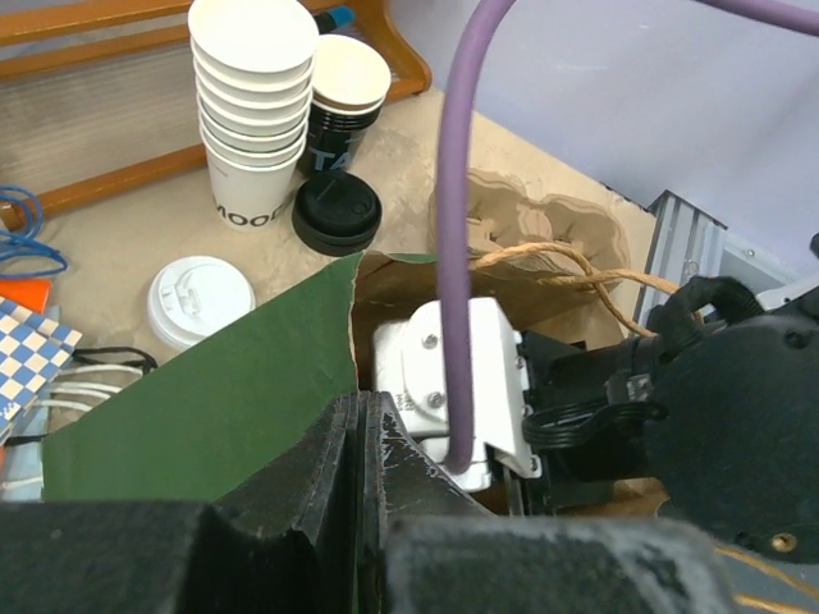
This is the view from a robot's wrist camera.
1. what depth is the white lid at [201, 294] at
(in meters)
0.471
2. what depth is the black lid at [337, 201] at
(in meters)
0.545
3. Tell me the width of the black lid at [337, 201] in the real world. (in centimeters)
8.5
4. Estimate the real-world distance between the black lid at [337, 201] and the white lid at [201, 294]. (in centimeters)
16.2
